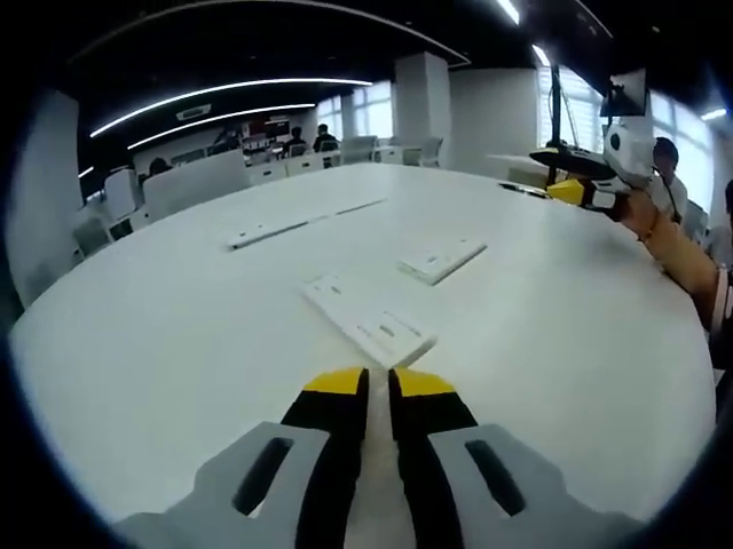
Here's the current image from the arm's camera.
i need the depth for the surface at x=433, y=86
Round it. 3.21 m.
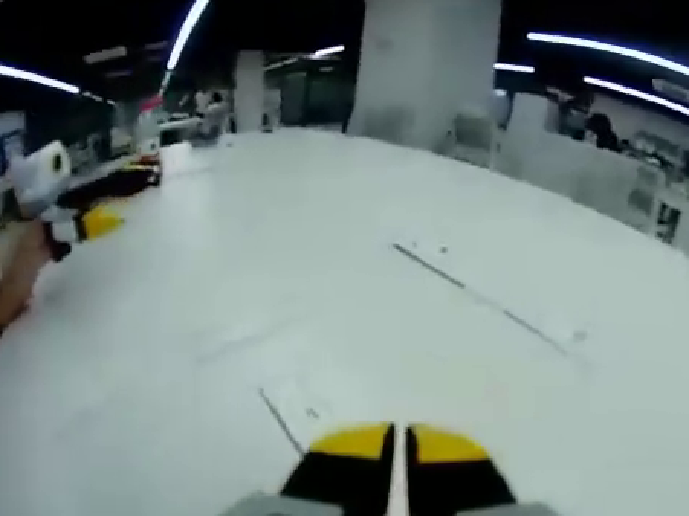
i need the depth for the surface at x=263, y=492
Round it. 0.14 m.
